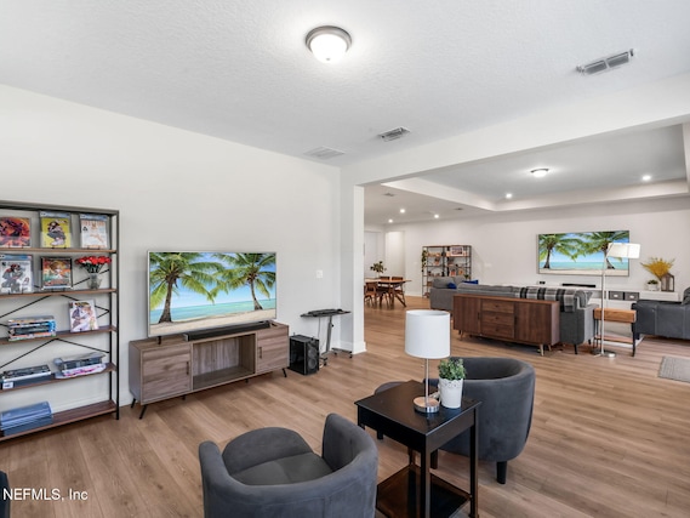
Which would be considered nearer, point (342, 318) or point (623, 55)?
point (623, 55)

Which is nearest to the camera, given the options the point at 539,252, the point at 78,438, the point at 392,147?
the point at 78,438

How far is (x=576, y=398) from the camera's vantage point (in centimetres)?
356

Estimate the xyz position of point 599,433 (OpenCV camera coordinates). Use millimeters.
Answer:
(2030, 1393, 2860)

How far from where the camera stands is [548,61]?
2.49 metres

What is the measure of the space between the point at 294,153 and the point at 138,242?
215cm

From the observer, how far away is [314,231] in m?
5.07

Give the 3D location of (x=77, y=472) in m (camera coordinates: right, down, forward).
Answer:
(-1.77, 1.40, 2.33)

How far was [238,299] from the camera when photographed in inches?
153

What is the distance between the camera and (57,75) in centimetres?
264

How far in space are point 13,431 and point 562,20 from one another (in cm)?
461

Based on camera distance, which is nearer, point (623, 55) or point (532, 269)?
point (623, 55)

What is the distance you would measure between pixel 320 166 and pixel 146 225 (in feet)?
8.16

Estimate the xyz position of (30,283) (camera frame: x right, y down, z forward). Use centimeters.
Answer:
(-246, 19, 277)

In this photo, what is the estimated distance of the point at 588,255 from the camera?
8.46 metres

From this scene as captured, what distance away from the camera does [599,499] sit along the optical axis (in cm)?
210

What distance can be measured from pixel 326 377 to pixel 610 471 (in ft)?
8.75

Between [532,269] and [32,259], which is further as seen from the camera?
[532,269]

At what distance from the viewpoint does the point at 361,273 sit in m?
5.29

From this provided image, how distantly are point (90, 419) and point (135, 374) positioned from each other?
484mm

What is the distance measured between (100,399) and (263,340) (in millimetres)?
1559

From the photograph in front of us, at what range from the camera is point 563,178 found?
655cm

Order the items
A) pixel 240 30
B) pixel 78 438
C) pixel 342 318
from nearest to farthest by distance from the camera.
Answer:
pixel 240 30 < pixel 78 438 < pixel 342 318
